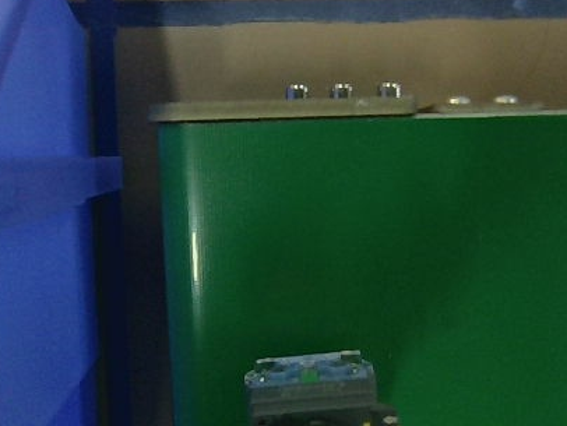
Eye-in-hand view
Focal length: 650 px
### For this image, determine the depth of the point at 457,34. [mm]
Approximately 265 mm

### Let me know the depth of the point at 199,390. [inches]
Approximately 8.0 in

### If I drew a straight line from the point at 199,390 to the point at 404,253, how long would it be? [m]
Approximately 0.078 m

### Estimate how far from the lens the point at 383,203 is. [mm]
Approximately 199 mm

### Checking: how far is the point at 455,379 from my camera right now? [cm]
Approximately 20.6 cm

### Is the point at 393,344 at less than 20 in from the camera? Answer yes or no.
Yes

